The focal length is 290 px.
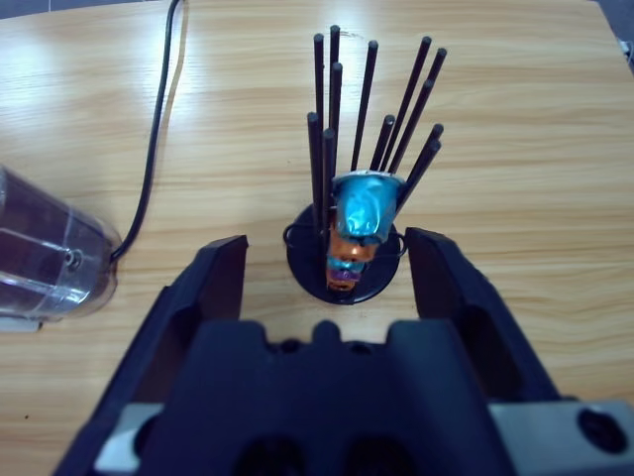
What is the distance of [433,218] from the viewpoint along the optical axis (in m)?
0.30

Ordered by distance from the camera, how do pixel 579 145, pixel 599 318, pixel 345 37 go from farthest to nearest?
pixel 345 37
pixel 579 145
pixel 599 318

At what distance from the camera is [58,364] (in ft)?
0.84

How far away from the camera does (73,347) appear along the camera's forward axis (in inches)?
10.28

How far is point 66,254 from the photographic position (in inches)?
8.73

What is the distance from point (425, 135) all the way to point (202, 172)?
0.809 ft

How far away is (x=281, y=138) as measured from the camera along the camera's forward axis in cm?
32.5

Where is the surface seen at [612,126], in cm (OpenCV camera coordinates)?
(34.1, -14.9, 33.7)

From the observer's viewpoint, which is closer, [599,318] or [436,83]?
[599,318]

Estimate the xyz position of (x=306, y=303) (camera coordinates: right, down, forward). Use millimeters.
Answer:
(-18, 49, 276)

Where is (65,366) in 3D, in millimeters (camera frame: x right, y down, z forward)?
(-231, 102, 257)

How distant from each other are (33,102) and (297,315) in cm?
40.6

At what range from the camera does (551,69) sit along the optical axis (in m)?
0.36

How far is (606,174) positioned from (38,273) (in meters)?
0.54

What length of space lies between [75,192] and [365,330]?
0.33 m

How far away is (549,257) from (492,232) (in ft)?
0.20

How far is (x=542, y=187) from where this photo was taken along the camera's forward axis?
313 millimetres

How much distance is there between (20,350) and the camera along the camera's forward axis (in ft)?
0.85

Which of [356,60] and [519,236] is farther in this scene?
[356,60]

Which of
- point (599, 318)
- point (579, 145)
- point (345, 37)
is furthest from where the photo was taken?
point (345, 37)

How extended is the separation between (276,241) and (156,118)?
19.6 cm

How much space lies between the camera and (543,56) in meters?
0.36

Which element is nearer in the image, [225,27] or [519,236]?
[519,236]
